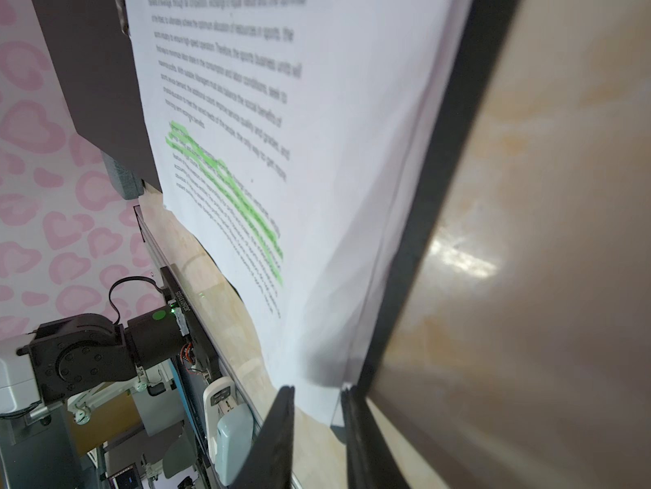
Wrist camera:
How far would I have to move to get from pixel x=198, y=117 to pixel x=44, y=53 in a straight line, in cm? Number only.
50.1

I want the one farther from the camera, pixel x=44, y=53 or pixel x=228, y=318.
pixel x=44, y=53

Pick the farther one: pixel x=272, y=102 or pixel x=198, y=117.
pixel x=198, y=117

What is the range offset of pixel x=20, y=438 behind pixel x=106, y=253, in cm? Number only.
10.9

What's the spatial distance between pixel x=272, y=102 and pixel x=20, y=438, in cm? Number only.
107.5

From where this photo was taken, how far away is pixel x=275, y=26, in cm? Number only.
6.7

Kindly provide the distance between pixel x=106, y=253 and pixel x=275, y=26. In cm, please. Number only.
66.0

